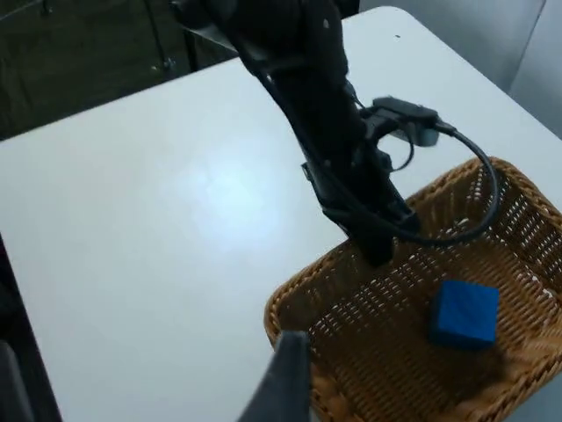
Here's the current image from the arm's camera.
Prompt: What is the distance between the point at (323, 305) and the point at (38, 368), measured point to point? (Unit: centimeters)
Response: 29.1 cm.

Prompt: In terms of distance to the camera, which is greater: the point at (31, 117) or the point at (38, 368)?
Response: The point at (31, 117).

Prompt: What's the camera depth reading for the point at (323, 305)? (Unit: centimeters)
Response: 55.5 cm.

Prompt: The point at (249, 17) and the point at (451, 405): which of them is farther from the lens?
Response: The point at (451, 405).

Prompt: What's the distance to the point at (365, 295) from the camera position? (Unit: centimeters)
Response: 57.3 cm.

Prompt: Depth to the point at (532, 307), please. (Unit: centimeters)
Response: 56.7 cm.

